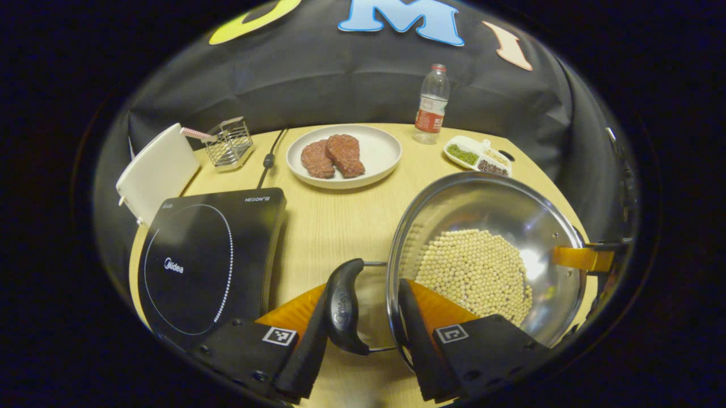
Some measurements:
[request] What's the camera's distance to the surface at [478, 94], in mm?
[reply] 377 mm.
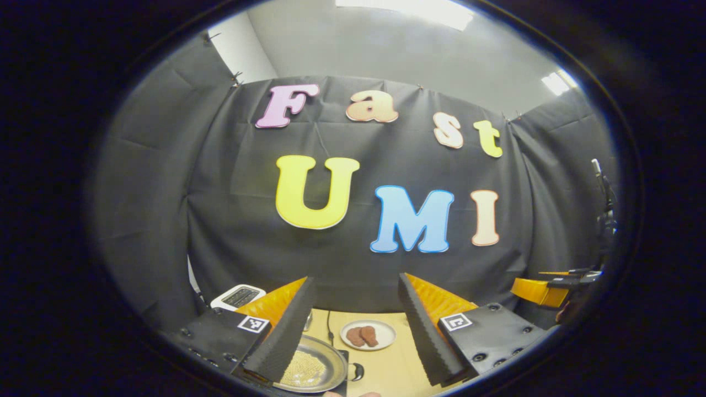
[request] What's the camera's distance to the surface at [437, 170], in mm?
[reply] 750 mm.
